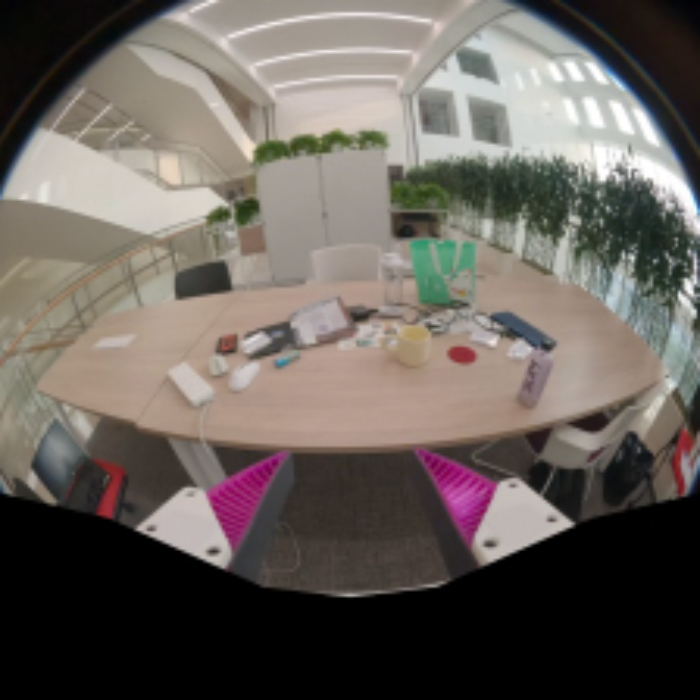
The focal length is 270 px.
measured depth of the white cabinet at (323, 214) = 3041 millimeters
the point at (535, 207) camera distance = 2468 millimeters
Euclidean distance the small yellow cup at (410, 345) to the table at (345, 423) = 279 millimeters
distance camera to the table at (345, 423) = 600 millimeters
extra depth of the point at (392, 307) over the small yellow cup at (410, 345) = 324 millimeters
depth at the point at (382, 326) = 961 millimeters
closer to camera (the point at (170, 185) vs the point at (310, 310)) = the point at (310, 310)
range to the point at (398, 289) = 1048 millimeters
